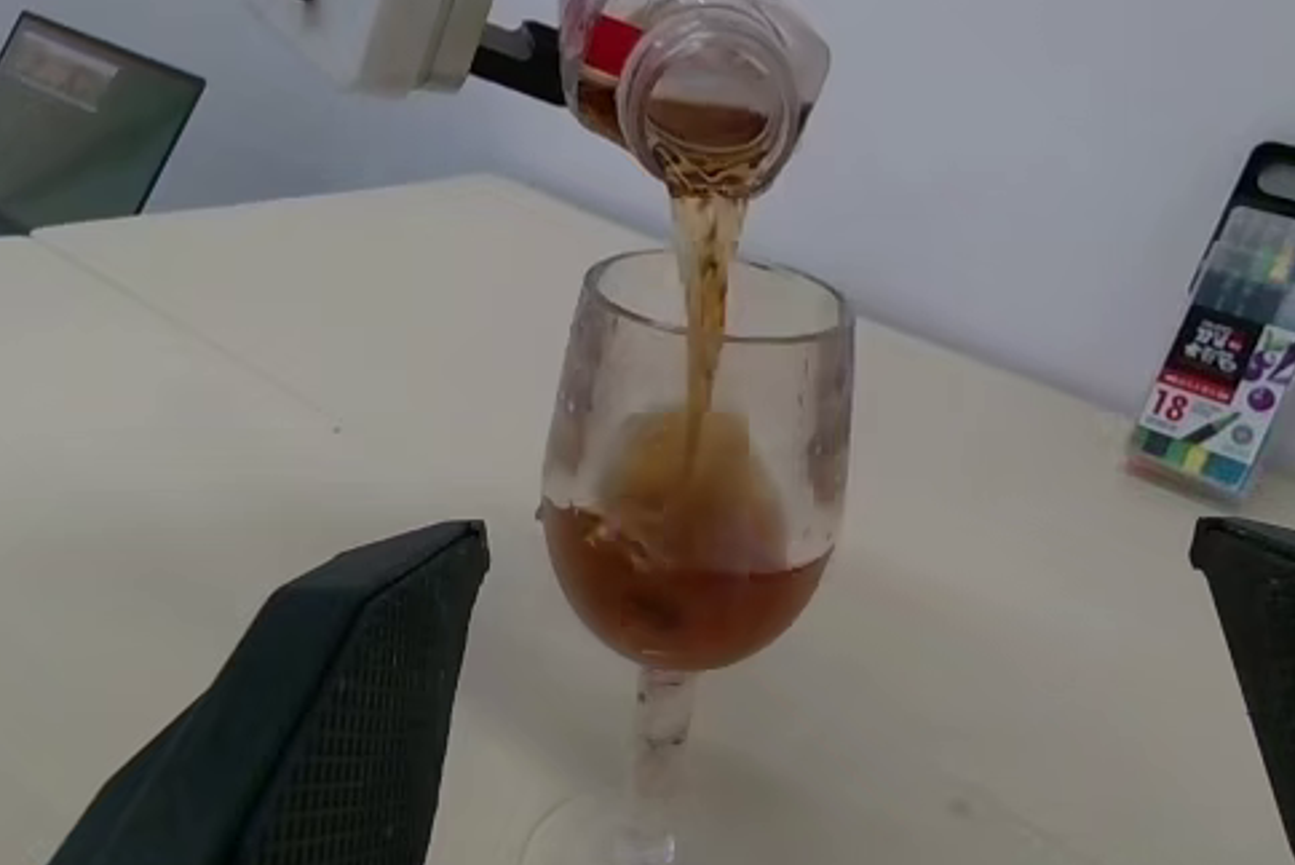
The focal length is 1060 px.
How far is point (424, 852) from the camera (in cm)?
8.5
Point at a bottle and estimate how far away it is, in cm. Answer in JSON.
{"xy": [691, 68], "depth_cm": 21.5}
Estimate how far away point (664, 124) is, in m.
0.220
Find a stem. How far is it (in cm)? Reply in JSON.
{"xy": [662, 689], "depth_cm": 25.5}
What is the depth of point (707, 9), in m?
0.213
